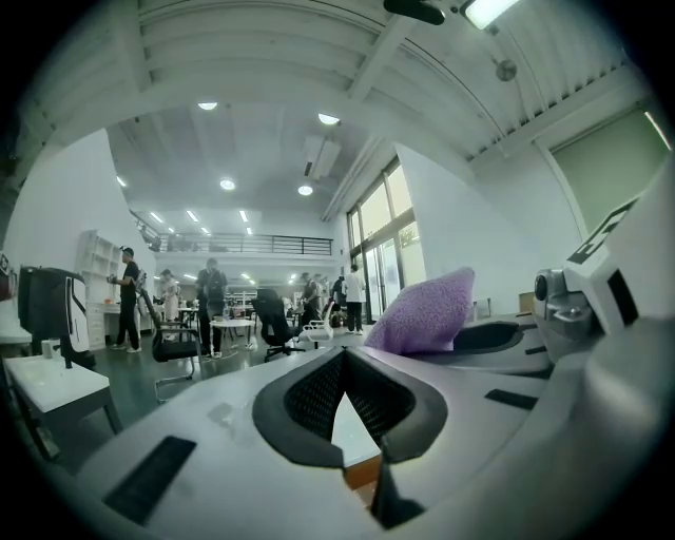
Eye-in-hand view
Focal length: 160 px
depth to the spot at (348, 145): 3.55 m.
depth at the spot at (452, 223): 2.04 m.
the spot at (399, 265) camera distance: 3.59 m.
camera range to the spot at (410, 155): 2.65 m.
the spot at (272, 214) depth value: 5.77 m.
3D distance between the spot at (399, 265) and the spot at (272, 214): 5.00 m.
distance camera to the spot at (338, 253): 6.01 m.
